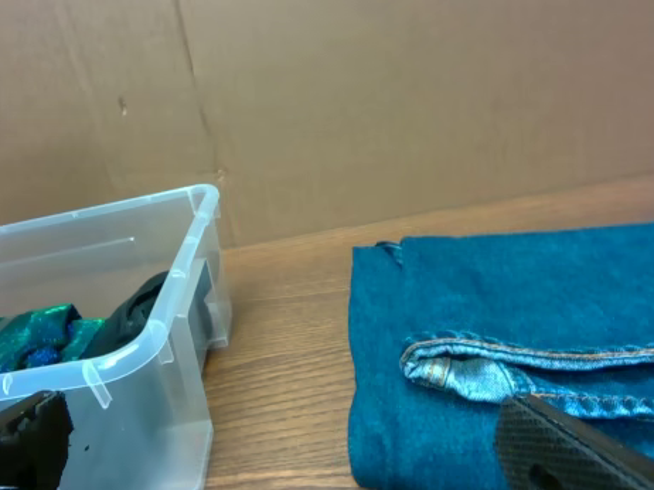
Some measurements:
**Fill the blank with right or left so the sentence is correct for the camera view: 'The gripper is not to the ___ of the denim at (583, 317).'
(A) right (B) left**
A

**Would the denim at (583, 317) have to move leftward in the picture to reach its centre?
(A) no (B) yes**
B

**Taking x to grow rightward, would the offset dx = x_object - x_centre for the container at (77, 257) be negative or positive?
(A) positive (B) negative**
B

